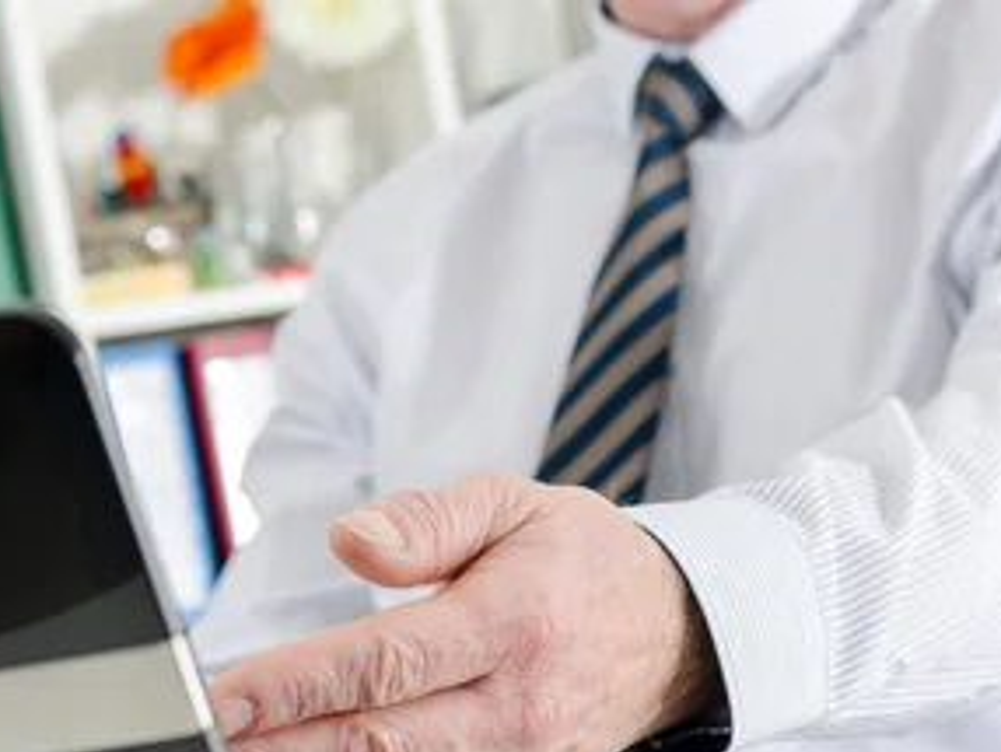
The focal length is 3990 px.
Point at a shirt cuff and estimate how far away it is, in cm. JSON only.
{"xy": [750, 610], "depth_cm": 157.2}
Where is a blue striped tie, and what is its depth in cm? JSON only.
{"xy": [607, 452], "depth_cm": 209.6}
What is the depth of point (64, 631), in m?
1.13
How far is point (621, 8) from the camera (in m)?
2.24
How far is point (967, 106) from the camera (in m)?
2.05
